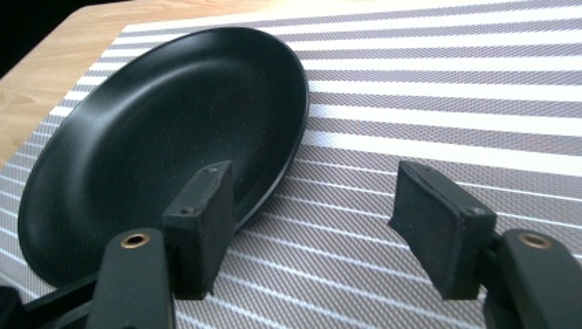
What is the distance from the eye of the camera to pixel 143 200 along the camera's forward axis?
0.201 m

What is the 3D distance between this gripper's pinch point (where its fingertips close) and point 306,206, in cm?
5.8

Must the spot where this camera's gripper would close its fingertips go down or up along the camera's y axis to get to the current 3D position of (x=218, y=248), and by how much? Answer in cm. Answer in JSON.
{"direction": "down", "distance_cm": 1.7}

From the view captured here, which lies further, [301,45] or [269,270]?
[301,45]

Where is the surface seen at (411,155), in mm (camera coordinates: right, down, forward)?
(67, -5, 165)

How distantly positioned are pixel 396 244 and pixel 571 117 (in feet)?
0.360

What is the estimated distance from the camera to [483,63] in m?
0.182

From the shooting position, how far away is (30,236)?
185 mm

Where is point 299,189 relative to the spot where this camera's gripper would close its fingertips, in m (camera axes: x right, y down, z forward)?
(-0.003, 0.008, 0.062)

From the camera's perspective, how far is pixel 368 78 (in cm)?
20.4

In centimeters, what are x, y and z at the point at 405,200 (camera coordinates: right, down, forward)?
(3.6, 1.2, 9.4)

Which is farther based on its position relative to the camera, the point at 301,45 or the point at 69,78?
the point at 69,78

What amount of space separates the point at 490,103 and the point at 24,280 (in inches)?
12.48

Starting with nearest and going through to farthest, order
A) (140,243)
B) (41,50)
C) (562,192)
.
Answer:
1. (140,243)
2. (562,192)
3. (41,50)

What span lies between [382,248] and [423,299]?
27 millimetres

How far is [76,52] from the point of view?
0.383 m

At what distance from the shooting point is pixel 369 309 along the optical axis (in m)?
0.132

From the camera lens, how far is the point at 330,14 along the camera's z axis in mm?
257

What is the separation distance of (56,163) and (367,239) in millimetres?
232

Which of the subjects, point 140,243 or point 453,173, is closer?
point 140,243

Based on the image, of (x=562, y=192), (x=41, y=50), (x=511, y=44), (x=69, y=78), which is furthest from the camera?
(x=41, y=50)

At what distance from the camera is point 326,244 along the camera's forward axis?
0.153 metres

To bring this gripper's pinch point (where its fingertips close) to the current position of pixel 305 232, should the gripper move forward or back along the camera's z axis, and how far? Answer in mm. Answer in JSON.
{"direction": "forward", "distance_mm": 47}

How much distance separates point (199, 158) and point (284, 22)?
0.506 ft

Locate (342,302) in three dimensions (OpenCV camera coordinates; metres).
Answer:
(0.024, 0.064, 0.137)

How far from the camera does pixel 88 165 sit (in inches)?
9.16

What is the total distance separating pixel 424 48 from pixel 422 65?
0.016m
